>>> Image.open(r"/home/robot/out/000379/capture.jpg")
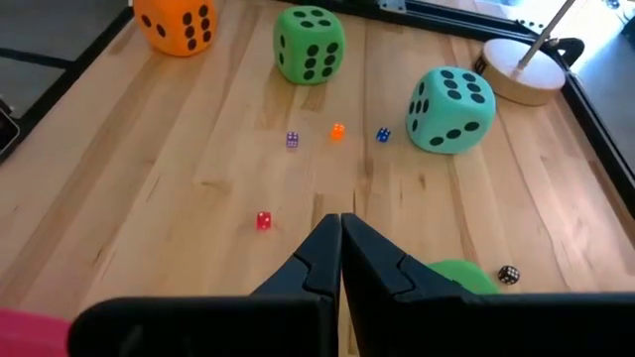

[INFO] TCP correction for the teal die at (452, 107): Right by 143 mm / up by 2 mm.
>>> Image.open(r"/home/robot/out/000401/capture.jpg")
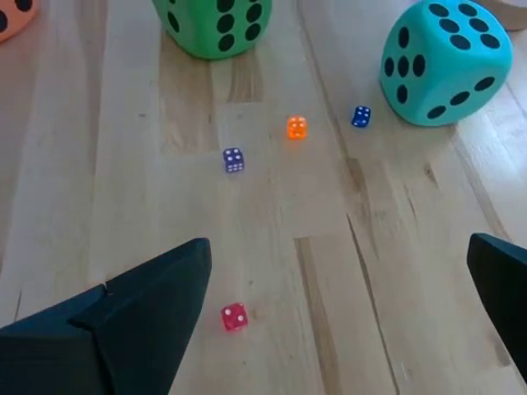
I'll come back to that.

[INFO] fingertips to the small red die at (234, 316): 130 mm.
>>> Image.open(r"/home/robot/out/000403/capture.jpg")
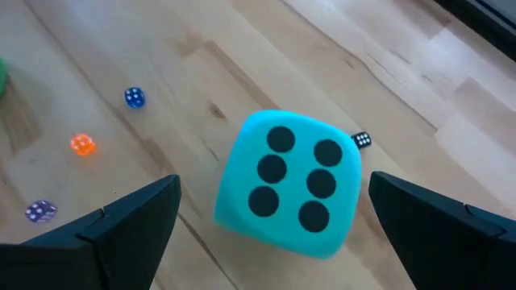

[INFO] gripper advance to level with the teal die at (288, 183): 36 mm.
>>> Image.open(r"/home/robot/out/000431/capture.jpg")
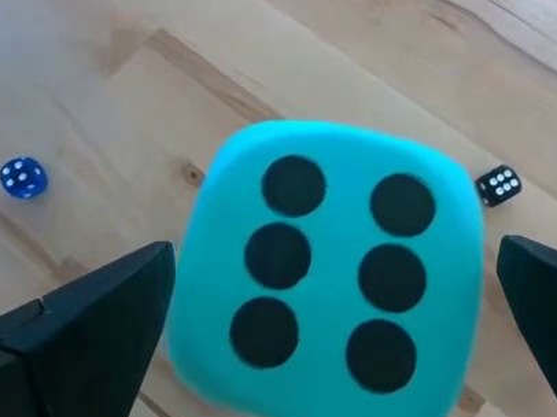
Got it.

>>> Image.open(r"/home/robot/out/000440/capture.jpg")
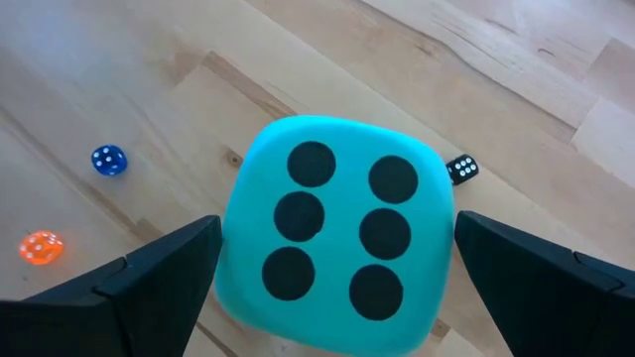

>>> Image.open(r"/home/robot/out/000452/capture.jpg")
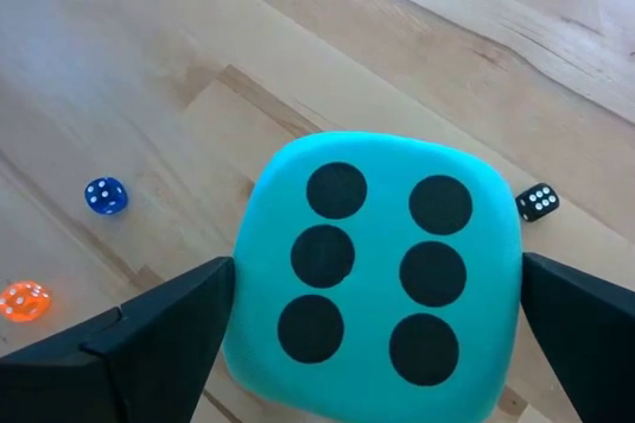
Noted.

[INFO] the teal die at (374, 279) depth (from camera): 100 mm.
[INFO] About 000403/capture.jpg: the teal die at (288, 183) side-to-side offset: Right by 7 mm.
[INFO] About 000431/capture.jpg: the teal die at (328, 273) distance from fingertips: 5 mm.
